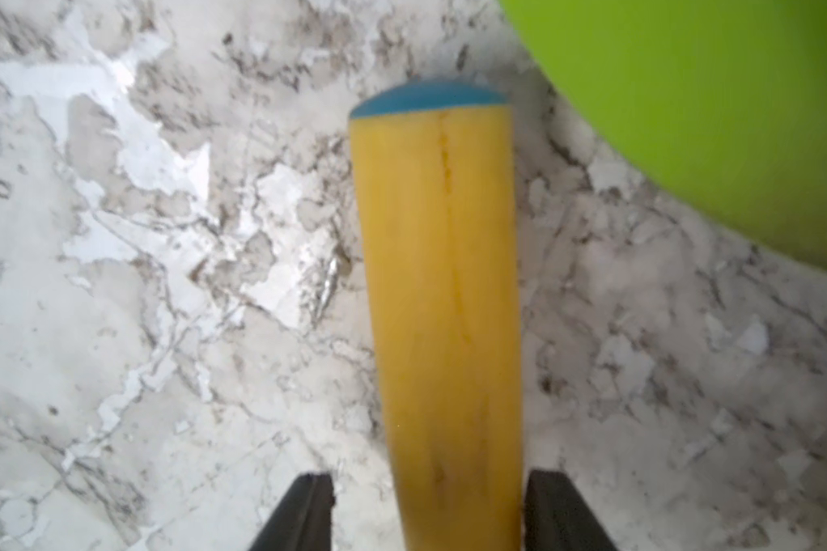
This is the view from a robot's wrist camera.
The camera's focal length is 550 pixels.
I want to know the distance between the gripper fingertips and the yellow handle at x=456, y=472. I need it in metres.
0.021 metres, roughly.
